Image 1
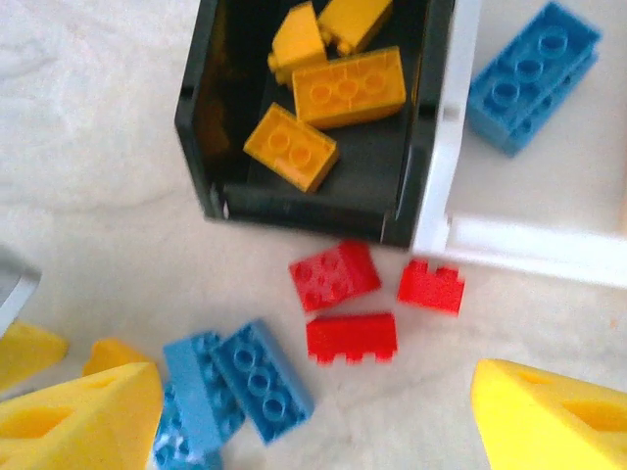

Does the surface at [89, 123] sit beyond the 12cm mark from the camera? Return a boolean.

true

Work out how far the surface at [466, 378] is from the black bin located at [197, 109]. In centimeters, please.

20.7cm

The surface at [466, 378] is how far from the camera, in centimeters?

22.0cm

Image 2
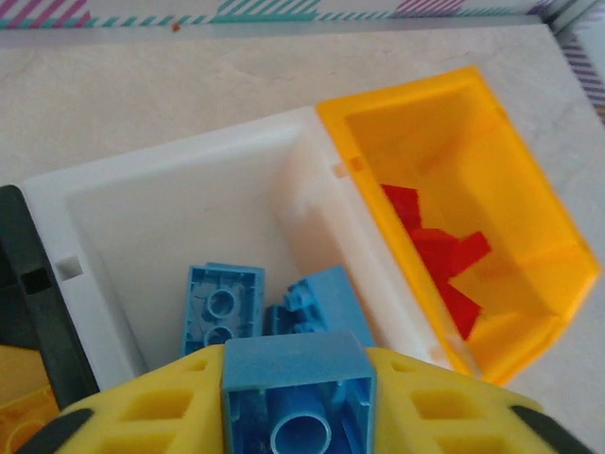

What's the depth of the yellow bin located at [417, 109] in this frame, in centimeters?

21.5cm

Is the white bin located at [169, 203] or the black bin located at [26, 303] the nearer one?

the black bin

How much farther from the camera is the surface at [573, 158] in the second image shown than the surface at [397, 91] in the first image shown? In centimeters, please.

13.8cm

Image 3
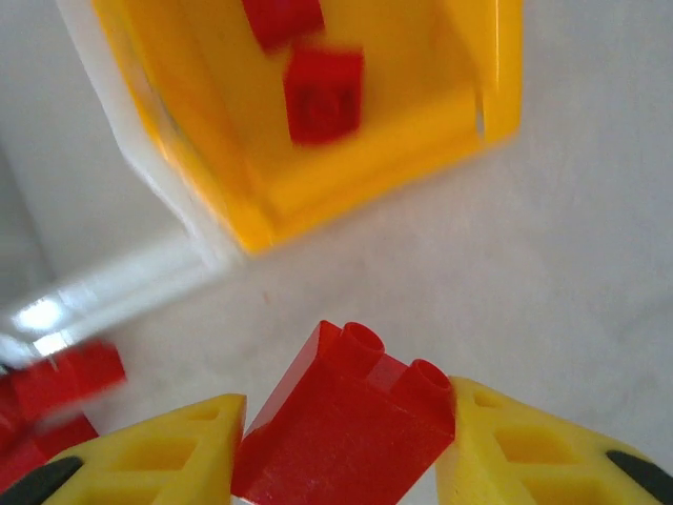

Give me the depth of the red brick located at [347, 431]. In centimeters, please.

7.9cm

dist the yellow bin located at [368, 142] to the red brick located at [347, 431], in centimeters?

10.8cm

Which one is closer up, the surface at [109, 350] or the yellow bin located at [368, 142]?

the yellow bin located at [368, 142]

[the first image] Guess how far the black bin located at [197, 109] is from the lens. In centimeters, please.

18.8cm

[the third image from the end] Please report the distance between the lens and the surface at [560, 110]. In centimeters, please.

22.2cm

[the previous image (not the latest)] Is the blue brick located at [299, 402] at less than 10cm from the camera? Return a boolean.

true

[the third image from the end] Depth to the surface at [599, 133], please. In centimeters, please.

21.8cm

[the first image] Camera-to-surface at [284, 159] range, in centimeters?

22.9cm

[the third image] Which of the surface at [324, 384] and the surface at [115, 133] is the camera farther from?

the surface at [115, 133]

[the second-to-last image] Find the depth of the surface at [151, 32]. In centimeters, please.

26.1cm

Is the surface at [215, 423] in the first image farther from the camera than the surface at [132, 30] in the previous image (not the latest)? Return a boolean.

false

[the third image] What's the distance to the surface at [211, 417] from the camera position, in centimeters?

7.7cm

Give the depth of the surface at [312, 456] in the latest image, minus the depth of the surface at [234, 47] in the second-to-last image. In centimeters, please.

-18.6cm

